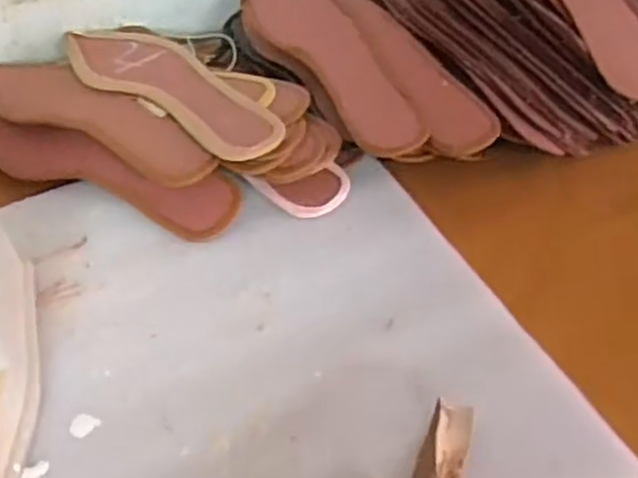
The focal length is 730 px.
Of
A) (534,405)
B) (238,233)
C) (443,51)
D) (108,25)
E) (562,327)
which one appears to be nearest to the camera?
(534,405)

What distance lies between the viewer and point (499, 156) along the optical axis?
546 mm

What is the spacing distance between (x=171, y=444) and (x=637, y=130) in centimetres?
37.5

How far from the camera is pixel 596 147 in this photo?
544mm

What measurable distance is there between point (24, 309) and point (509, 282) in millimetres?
304

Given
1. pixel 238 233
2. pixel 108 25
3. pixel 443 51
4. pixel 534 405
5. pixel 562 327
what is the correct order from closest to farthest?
pixel 534 405
pixel 562 327
pixel 238 233
pixel 443 51
pixel 108 25

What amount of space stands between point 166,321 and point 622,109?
341 millimetres

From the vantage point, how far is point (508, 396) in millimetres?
390

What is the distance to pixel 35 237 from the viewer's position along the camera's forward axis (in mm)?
515

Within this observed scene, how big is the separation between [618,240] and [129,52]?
399 millimetres

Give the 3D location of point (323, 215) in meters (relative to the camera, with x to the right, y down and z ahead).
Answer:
(0.003, -0.017, 0.500)

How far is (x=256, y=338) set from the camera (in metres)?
0.439

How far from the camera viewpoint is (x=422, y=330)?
0.426 meters

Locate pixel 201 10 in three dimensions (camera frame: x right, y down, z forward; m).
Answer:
(-0.110, -0.215, 0.683)

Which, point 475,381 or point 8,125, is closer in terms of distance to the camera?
point 475,381

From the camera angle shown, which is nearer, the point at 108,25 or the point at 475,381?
the point at 475,381

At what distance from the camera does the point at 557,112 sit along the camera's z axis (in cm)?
52.3

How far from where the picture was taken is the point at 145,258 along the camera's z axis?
49.4cm

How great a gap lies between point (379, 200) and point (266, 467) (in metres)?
0.202

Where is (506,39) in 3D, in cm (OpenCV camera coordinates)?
(14.3, -15.3, 55.7)

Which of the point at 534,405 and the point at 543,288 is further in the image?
the point at 543,288

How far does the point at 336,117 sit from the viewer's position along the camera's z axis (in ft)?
1.760

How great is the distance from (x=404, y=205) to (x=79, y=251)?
225 millimetres
